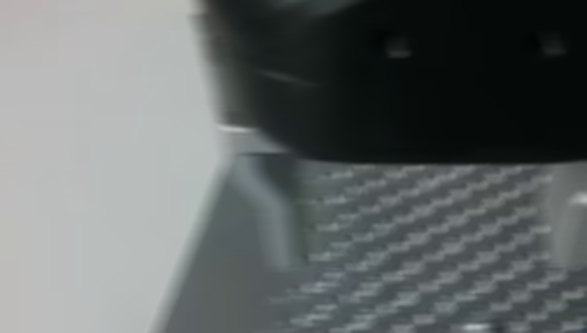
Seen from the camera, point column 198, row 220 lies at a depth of 38.6 cm.
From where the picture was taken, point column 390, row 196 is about 40.0 cm away.
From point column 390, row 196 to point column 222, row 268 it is 10.5 cm.
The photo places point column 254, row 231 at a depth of 37.4 cm.
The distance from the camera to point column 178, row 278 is 36.0 cm.
